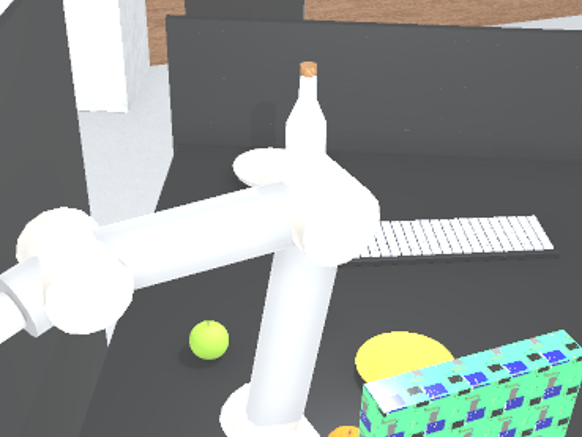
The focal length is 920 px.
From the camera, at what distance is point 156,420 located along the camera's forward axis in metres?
1.33

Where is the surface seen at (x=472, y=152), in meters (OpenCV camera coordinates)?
(0.392, -0.141, 2.022)

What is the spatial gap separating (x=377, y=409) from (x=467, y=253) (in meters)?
0.64

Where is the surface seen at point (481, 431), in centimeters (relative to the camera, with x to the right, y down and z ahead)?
(25.2, 28.0, 119.5)

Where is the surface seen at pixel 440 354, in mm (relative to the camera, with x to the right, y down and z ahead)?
(237, 215, 1446)

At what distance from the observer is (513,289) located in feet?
5.33

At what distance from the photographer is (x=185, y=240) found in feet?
2.98

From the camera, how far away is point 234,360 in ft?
4.74

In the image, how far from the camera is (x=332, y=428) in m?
1.32

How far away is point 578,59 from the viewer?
74.74 inches

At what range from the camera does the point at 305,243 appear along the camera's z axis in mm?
917

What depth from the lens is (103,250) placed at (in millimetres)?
888

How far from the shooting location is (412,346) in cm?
146.9
